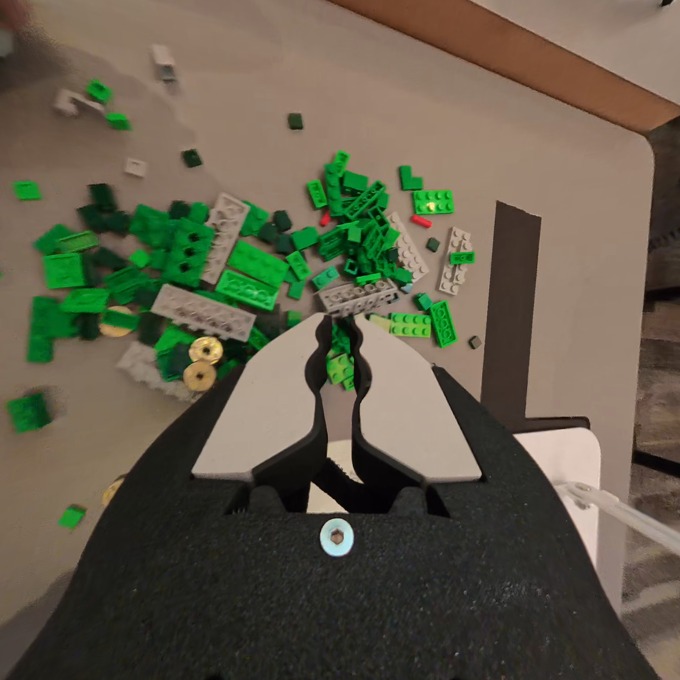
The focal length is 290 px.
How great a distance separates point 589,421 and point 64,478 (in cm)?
39.0

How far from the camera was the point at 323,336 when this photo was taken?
11.4 centimetres

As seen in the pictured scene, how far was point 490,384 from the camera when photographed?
22.8cm

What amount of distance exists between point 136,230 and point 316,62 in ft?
0.501

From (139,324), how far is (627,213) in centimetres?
41.2

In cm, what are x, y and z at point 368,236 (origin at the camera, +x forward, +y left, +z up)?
(17.6, -1.8, 6.4)

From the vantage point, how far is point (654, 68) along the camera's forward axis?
23.1 cm

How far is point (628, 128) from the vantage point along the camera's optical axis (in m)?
0.268

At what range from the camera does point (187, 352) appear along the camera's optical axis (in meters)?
0.155

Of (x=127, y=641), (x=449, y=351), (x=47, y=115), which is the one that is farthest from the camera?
(x=449, y=351)

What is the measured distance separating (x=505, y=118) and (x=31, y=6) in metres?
0.294

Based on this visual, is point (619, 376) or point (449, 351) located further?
point (619, 376)

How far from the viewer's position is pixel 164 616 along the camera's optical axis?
41 mm

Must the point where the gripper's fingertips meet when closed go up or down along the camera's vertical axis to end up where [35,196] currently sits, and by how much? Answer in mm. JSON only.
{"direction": "up", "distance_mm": 60}

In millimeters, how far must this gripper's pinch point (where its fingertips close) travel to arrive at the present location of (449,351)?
112

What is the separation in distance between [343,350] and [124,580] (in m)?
0.149

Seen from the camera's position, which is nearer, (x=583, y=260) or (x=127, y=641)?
(x=127, y=641)

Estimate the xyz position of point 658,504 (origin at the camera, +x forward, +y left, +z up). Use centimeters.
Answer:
(139.9, -156.1, -80.9)

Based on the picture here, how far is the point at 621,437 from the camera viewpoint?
0.276 metres

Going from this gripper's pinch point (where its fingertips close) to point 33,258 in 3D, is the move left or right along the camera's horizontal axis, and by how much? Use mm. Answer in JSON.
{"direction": "left", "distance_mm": 152}

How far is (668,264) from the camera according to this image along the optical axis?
135.7 cm

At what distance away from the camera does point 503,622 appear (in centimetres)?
4.1

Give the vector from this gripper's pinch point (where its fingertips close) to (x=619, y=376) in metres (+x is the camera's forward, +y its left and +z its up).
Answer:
(0.130, -0.267, -0.045)

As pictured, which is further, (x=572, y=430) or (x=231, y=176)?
(x=572, y=430)

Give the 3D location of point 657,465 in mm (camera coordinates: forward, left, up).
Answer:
(994, -1107, -436)

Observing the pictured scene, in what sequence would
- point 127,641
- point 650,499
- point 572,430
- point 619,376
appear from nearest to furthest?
point 127,641 → point 572,430 → point 619,376 → point 650,499

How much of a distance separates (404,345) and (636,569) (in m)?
2.188
